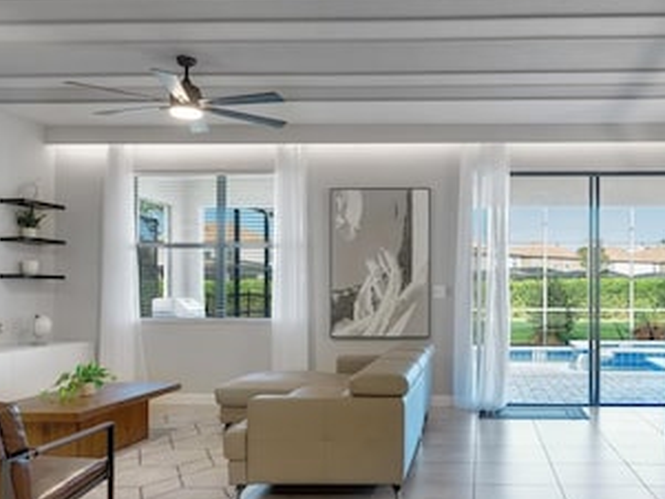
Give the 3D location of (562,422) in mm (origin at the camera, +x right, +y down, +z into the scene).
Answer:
(2159, 1628, 5443)

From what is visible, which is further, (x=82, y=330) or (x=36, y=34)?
(x=82, y=330)

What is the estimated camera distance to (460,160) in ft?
21.6

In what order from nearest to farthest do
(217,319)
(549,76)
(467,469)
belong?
(467,469)
(549,76)
(217,319)

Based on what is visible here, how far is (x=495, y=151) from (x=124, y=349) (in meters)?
4.47

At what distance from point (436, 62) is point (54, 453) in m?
4.05

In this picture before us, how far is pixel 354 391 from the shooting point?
11.7ft

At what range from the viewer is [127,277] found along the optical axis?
7.27 m

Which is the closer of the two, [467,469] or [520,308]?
[467,469]

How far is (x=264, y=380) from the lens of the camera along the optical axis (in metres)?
5.46

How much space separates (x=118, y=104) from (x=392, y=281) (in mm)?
3077

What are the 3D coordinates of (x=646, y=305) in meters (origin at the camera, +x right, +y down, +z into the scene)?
(3.44, 0.61, 6.26)

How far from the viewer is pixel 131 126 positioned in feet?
23.5

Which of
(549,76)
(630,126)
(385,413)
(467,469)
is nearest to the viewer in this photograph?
(385,413)

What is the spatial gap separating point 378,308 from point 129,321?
2.67 metres

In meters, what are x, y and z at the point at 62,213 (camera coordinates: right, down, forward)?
(-2.83, -0.36, 7.63)

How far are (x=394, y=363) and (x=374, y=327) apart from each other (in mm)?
2687

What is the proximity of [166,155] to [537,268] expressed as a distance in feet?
14.0

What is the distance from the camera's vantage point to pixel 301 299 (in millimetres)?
6792

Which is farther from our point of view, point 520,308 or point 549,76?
point 520,308

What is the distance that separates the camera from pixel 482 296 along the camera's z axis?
20.8ft

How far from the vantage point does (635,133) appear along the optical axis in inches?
235

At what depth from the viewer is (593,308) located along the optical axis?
251 inches
